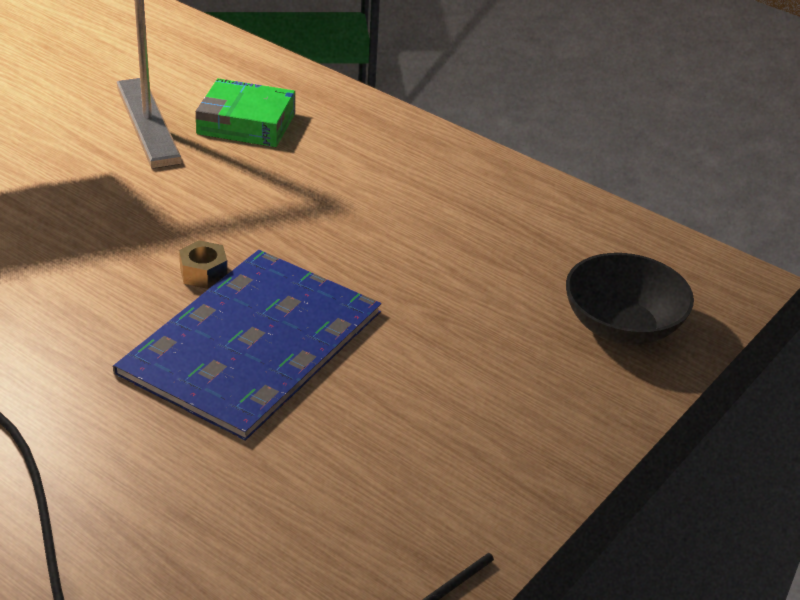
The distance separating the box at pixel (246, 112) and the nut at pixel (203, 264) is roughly 24.3 cm.
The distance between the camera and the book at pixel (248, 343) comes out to 108.5 cm.
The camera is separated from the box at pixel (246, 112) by 133.2 cm.
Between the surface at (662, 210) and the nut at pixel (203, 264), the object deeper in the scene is the surface at (662, 210).
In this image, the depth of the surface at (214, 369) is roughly 105.9 cm.
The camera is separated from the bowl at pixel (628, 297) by 116.7 cm.
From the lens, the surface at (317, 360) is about 107.4 cm away.
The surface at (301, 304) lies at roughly 112.8 cm from the camera.
